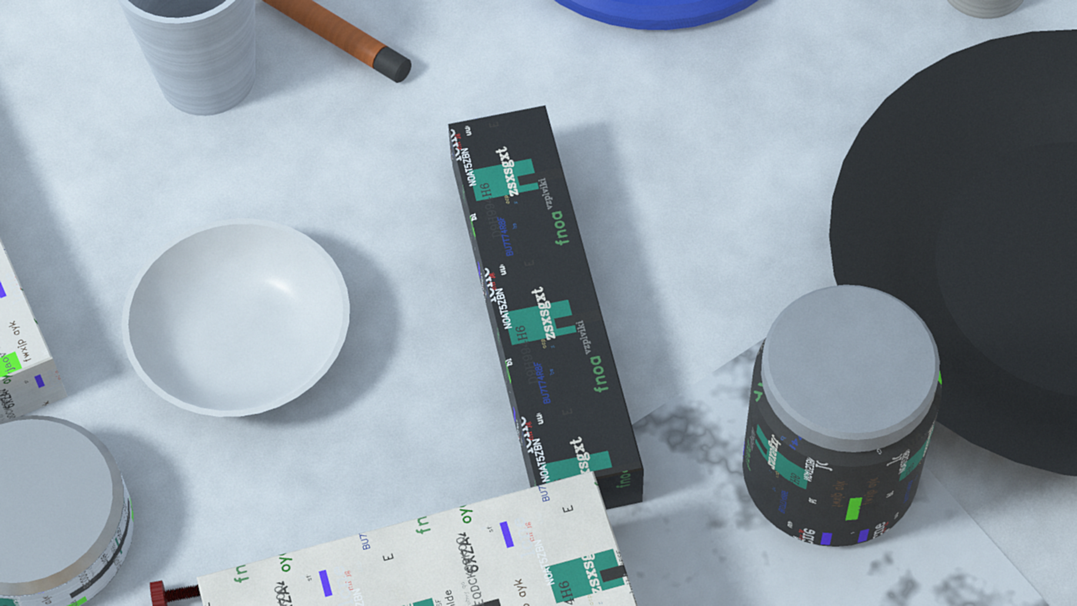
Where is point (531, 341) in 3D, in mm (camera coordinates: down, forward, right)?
(17, 1077, -3)

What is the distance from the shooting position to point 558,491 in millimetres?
1012

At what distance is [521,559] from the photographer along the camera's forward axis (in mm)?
997

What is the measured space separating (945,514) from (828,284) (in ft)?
0.412

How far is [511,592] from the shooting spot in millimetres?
990

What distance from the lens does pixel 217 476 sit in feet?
3.562

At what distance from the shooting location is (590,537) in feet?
3.285

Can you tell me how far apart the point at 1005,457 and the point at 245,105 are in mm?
401

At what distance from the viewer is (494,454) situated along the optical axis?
1.089 m

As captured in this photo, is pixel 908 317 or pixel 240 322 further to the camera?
pixel 240 322

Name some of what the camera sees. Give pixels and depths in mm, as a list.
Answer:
- bowl (235, 317): 1121 mm
- bolt (171, 594): 1048 mm

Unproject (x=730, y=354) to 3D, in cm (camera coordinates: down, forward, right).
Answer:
(2.4, 111.2, 8.7)

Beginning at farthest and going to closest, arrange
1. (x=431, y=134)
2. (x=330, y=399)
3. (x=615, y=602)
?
(x=431, y=134), (x=330, y=399), (x=615, y=602)

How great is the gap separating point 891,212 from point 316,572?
326 millimetres

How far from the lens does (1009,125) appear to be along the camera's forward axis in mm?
1161

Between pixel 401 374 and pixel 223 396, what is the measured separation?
0.265ft

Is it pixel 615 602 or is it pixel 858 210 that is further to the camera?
pixel 858 210

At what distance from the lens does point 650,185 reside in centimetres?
115.8
